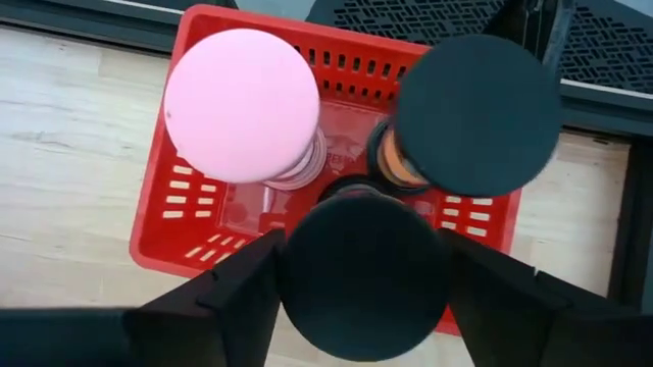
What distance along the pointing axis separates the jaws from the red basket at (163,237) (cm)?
Roughly 3.2 centimeters
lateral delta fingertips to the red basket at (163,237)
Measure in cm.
8.3 centimeters left
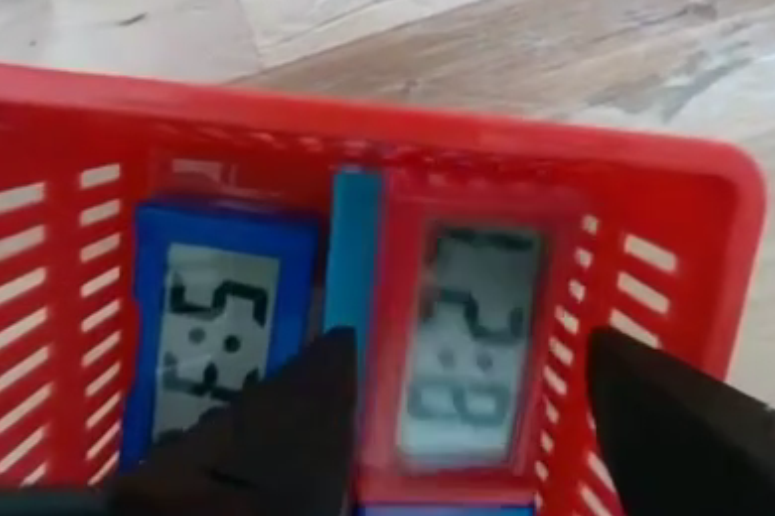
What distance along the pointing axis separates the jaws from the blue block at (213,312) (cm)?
Roughly 1.3 centimeters
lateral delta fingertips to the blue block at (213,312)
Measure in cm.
4.8 centimeters left
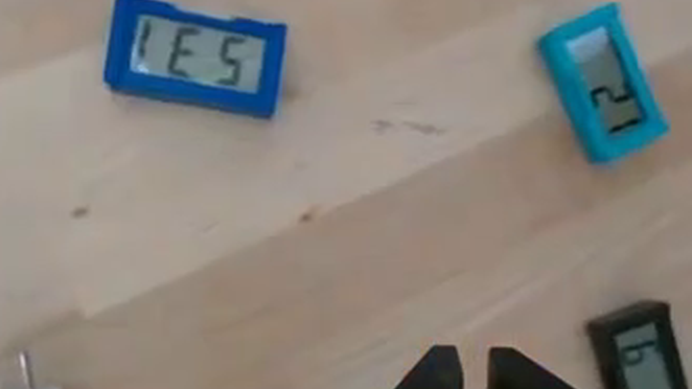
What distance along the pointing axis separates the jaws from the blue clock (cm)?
Roughly 16.3 centimeters
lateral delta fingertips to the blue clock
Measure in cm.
8.9 centimeters left
